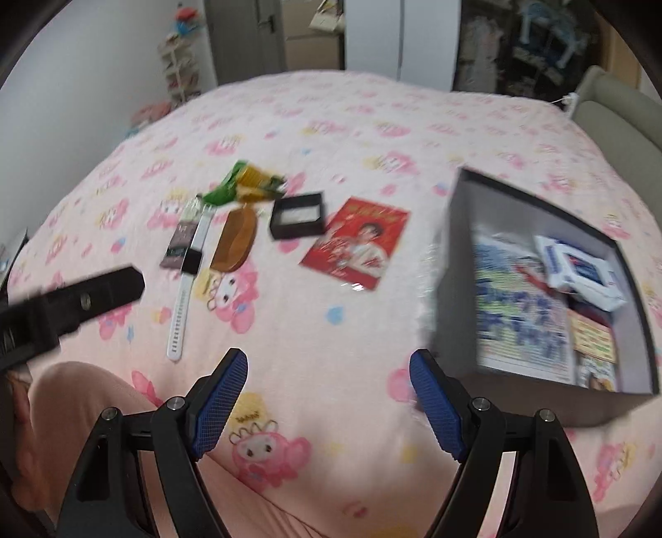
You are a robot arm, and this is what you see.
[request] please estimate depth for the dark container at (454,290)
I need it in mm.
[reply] Roughly 188 millimetres from the viewpoint.
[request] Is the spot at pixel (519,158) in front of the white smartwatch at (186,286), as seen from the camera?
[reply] no
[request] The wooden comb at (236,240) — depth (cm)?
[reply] 31.3 centimetres.
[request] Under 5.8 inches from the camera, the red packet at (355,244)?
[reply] no
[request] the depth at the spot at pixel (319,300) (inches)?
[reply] Somewhere near 10.2 inches.
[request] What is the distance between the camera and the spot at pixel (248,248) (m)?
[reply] 0.305 metres.
